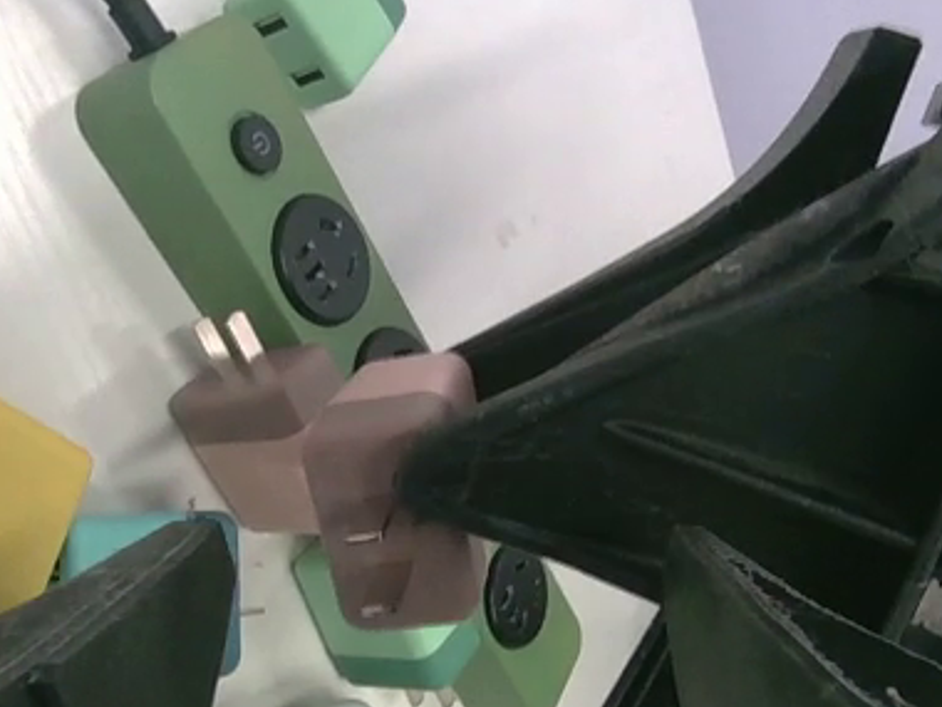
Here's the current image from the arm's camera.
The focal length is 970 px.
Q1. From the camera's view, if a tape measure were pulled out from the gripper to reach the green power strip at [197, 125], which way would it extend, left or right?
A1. Left.

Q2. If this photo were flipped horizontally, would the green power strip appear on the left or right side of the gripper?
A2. Right.

